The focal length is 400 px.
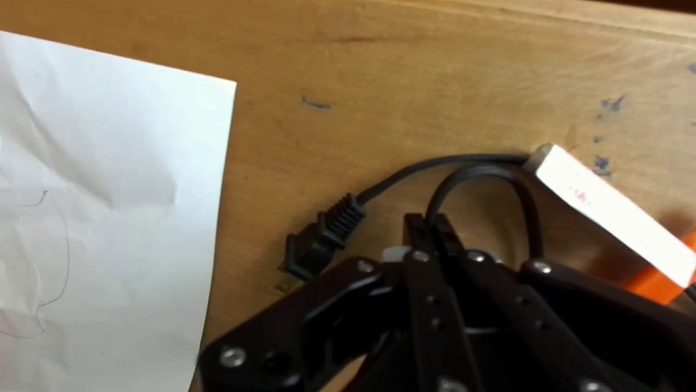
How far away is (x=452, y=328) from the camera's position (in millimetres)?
88

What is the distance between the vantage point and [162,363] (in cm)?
23.5

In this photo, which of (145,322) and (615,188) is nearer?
(615,188)

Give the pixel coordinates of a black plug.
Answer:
(326, 234)

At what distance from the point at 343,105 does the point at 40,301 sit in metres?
0.217

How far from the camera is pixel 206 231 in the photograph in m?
0.214

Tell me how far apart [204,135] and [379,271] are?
12.8 cm

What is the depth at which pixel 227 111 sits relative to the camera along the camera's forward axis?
0.199 m

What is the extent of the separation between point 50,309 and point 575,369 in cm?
27.8

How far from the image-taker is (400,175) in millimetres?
187

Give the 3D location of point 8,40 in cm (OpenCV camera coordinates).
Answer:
(-17.1, -7.8, 20.0)

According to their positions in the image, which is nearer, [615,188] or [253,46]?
[615,188]

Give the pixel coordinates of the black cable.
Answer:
[530, 212]

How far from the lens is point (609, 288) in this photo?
10.9 cm

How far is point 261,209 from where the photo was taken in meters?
0.207

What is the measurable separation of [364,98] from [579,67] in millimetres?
91

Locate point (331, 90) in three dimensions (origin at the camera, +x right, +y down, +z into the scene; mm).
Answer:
(-9, -51, 189)

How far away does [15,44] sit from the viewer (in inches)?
7.87

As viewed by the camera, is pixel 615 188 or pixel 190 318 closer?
pixel 615 188
